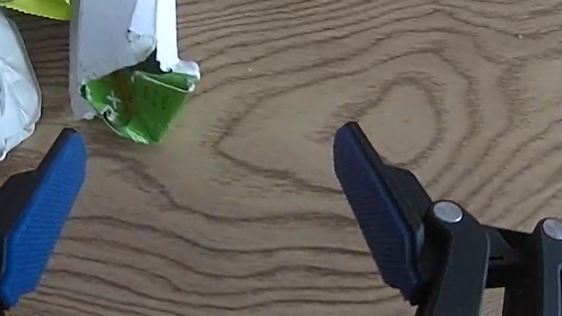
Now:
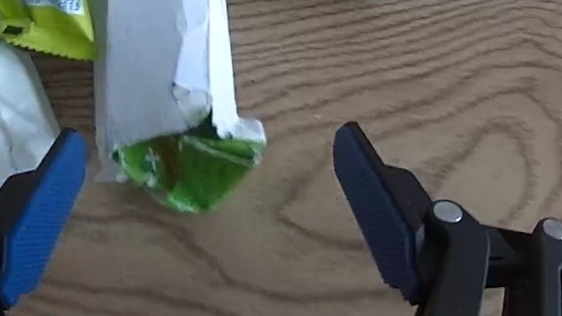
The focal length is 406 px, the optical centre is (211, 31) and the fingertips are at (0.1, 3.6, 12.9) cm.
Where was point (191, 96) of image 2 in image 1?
[141, 39]
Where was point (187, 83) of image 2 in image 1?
[139, 30]
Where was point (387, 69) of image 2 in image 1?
[310, 32]
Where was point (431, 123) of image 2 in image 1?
[347, 75]
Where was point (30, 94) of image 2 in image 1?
[17, 50]
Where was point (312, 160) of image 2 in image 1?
[244, 104]
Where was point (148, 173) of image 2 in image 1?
[109, 108]
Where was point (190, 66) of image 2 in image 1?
[142, 18]
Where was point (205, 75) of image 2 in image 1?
[152, 24]
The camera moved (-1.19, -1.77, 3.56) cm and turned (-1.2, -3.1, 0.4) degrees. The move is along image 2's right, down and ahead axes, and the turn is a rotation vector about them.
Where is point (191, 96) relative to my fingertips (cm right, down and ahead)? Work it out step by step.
In image 1: (141, 39)
Lens distortion: small
Corrected for the turn = (141, 39) rotated by (1.2, 3.1, -0.4) degrees = (163, 31)
Disparity in y = 31 - 96 = -65 px
Pixels from centre = 31 - 31 = 0 px
Depth = (focal length * move down - pixels from centre * move ahead) / disparity = (406 * (-1.77) - 0 * 3.56) / (-65) = (-718.62 - 0) / (-65) = -718.62 / (-65) = 11.1 cm
Right of the camera = (x - centre x) * depth / focal length = (191 - 211) * 11.1 / 406 = -0.5 cm
Down from the camera = (y - centre y) * depth / focal length = (96 - 31) * 11.1 / 406 = 1.8 cm
Offset = (right, down, depth) - fingertips = (-0.5, 1.8, 11.1) - (0.1, 3.6, 12.9) = (-0.6, -1.8, -1.8) cm
If I closed now, would that point be between the fingertips? no
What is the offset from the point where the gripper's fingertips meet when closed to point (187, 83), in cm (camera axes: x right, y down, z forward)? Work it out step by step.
In image 1: (139, 30)
Lens distortion: small
Corrected for the turn = (139, 30) rotated by (1.2, 3.1, -0.4) degrees = (161, 22)
Disparity in y = 22 - 83 = -61 px
Pixels from centre = 22 - 31 = -9 px
Depth = (focal length * move down - pixels from centre * move ahead) / disparity = (406 * (-1.77) - (-9) * 3.56) / (-61) = (-718.62 - (-32.04)) / (-61) = -686.58 / (-61) = 11.3 cm
Right of the camera = (x - centre x) * depth / focal length = (187 - 211) * 11.3 / 406 = -0.7 cm
Down from the camera = (y - centre y) * depth / focal length = (83 - 31) * 11.3 / 406 = 1.4 cm
Offset = (right, down, depth) - fingertips = (-0.7, 1.4, 11.3) - (0.1, 3.6, 12.9) = (-0.8, -2.2, -1.6) cm
If I closed now, would that point be between the fingertips? no
